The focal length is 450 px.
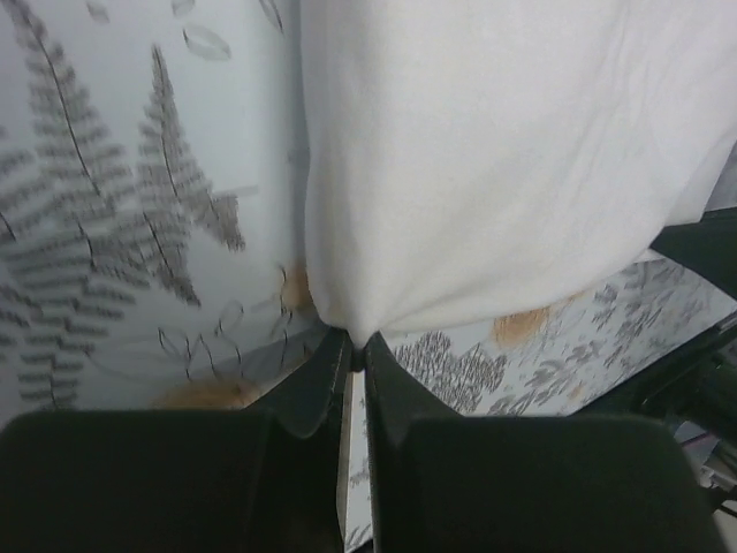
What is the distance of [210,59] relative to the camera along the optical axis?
0.097 metres

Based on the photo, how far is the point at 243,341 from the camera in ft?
0.435

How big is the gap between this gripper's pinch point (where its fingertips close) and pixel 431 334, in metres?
0.042

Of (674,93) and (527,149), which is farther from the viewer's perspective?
(674,93)

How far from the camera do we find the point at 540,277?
17.2 centimetres

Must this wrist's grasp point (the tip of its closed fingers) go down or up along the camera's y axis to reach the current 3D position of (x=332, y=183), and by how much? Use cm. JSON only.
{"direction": "up", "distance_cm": 4.3}

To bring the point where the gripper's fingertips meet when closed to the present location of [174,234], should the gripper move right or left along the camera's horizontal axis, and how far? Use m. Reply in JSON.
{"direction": "left", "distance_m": 0.043}

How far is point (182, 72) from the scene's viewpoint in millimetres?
95

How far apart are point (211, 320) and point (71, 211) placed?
0.144 ft

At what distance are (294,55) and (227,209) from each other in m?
0.040

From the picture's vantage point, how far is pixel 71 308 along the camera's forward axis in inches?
4.08

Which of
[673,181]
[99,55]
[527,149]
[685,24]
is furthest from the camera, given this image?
[673,181]

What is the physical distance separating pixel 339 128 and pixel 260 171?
0.073 feet

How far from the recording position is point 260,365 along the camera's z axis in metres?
0.140

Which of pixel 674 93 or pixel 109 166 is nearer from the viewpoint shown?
pixel 109 166

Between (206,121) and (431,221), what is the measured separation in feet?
0.220

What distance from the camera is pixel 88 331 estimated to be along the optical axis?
0.354 ft

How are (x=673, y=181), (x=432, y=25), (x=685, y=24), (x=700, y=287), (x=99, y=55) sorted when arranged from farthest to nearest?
1. (x=700, y=287)
2. (x=673, y=181)
3. (x=685, y=24)
4. (x=432, y=25)
5. (x=99, y=55)

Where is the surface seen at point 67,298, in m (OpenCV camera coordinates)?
(-0.067, 0.004, 0.102)

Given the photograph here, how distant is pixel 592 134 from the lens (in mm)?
160

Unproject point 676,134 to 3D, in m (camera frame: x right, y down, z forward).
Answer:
(0.132, -0.061, 0.185)

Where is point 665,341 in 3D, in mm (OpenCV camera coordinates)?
(227, 45, 332)

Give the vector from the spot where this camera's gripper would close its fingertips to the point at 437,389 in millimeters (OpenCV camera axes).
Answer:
(35, 30, 48)

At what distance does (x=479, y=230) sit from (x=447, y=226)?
0.014 meters

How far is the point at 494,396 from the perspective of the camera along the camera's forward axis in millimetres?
228

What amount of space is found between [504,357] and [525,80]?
0.422 ft

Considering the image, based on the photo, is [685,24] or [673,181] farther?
[673,181]
